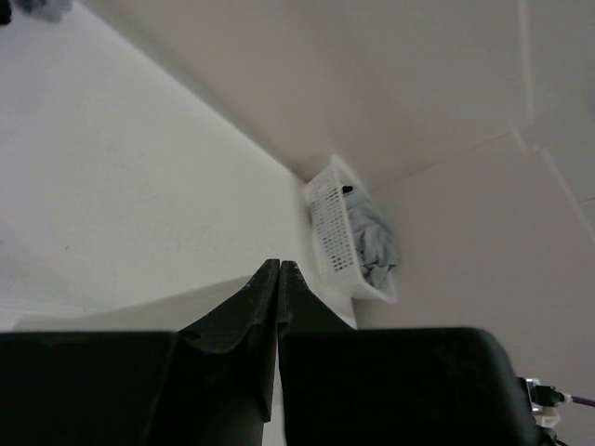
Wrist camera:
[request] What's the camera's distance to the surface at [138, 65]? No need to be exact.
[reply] From the look of it, the surface at [138, 65] is 55 centimeters from the camera.
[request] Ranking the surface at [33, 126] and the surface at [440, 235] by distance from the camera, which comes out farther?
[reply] In terms of distance to the camera, between the surface at [33, 126] and the surface at [440, 235] the larger belongs to the surface at [440, 235].
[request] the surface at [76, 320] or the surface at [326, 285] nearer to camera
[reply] Of the two, the surface at [76, 320] and the surface at [326, 285], the one nearest the camera is the surface at [76, 320].
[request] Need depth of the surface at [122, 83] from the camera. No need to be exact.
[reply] From the look of it, the surface at [122, 83] is 51 centimeters from the camera.
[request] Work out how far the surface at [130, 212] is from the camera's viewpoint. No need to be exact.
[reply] From the look of it, the surface at [130, 212] is 44 centimeters from the camera.
